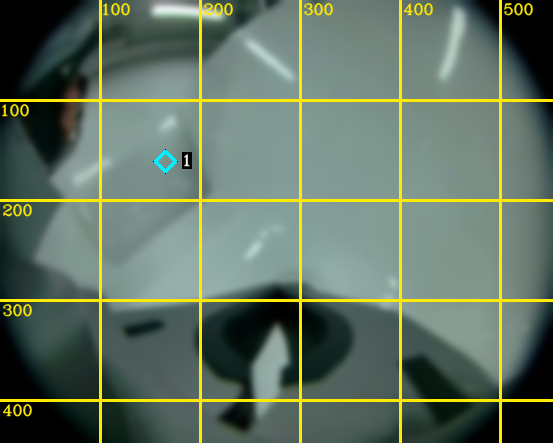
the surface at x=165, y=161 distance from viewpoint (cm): 39
